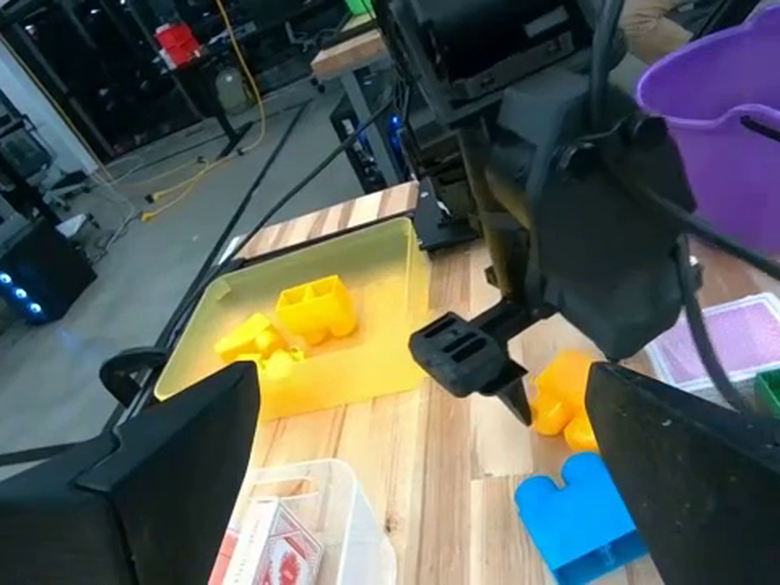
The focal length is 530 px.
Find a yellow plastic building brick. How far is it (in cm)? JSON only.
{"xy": [314, 306], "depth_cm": 51.8}
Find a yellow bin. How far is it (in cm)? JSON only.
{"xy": [361, 368], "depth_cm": 43.7}
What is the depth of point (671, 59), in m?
0.419
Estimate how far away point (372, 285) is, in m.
0.594
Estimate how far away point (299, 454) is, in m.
0.447
